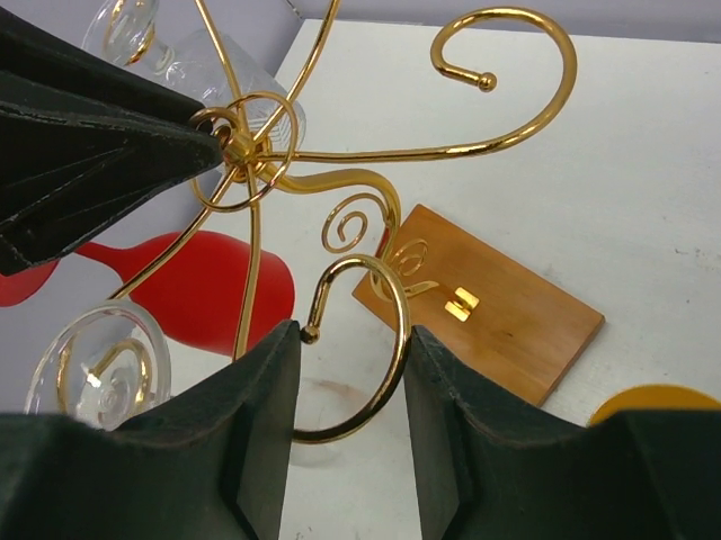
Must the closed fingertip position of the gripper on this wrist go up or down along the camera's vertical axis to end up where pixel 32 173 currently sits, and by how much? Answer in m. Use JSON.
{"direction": "up", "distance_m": 0.049}

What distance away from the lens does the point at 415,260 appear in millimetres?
496

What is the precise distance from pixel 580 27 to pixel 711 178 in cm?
21.9

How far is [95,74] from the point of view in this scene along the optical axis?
16.8 centimetres

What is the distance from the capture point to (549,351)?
0.411 m

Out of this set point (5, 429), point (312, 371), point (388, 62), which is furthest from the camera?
point (388, 62)

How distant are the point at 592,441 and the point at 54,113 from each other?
0.165 meters

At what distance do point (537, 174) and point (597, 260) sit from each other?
0.107 m

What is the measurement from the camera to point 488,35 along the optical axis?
0.571m

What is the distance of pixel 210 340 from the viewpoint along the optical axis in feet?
1.041

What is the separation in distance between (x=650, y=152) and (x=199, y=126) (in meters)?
0.415

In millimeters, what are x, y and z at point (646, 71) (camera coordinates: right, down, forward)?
(277, -193, 469)

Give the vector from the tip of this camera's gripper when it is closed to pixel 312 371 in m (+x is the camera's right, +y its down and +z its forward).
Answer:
(-0.050, 0.093, 0.386)

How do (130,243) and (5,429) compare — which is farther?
(130,243)

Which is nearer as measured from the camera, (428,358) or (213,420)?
(213,420)

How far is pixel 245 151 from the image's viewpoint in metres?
0.204

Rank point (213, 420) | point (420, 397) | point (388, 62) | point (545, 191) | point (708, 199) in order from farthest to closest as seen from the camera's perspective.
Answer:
point (388, 62) → point (545, 191) → point (708, 199) → point (420, 397) → point (213, 420)

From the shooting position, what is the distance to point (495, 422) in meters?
0.073

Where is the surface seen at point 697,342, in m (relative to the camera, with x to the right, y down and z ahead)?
(0.264, 0.057, 0.379)

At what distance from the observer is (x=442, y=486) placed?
0.084m

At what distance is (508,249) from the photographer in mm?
476

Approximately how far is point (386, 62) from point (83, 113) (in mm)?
544

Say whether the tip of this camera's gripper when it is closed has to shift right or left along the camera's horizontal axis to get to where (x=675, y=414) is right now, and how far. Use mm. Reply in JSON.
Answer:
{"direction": "right", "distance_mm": 25}

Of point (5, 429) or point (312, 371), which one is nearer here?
point (5, 429)

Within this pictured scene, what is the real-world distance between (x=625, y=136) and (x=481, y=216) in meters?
0.151

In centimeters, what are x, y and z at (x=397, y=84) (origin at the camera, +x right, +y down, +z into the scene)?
(4.6, -23.3, 61.3)

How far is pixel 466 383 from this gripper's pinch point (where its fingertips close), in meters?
0.060
